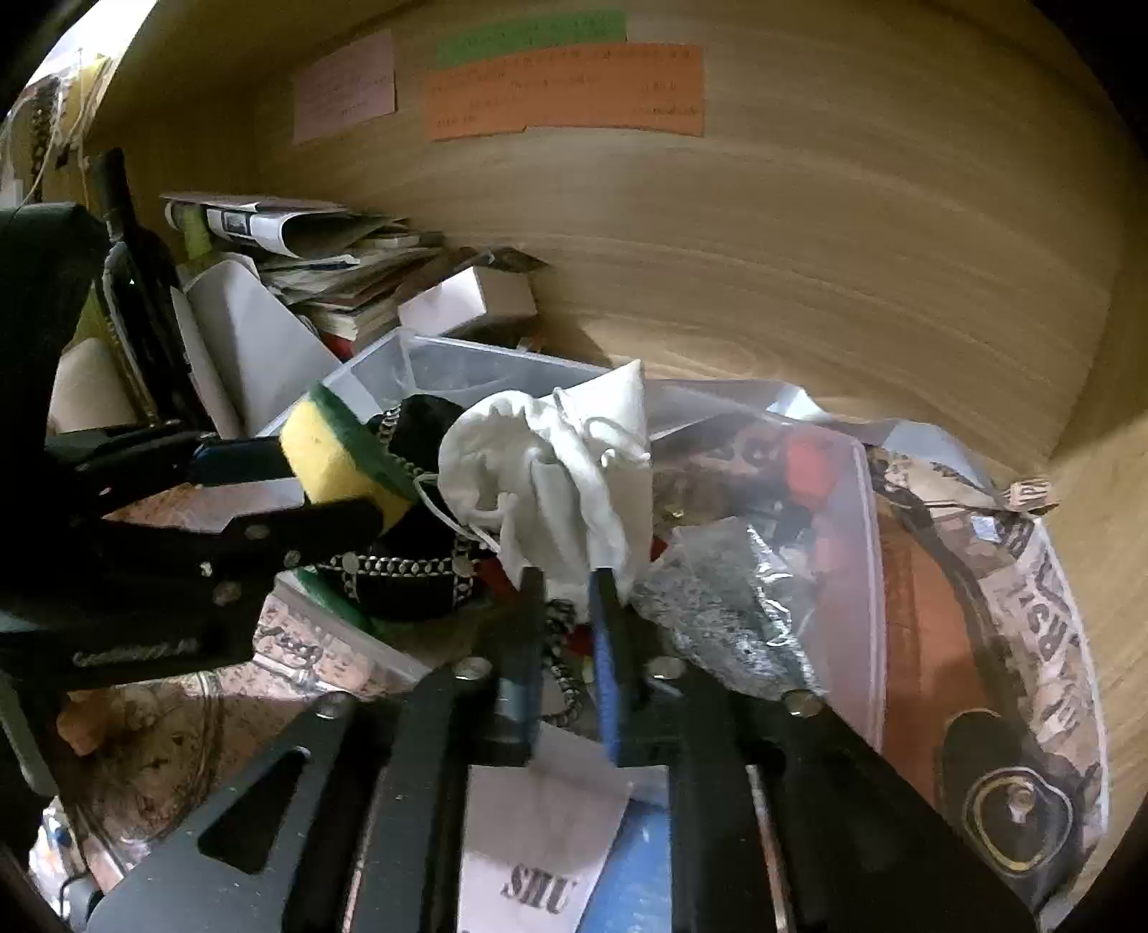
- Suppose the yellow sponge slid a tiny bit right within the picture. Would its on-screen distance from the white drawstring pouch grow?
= no
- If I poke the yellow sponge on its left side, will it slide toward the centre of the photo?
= yes
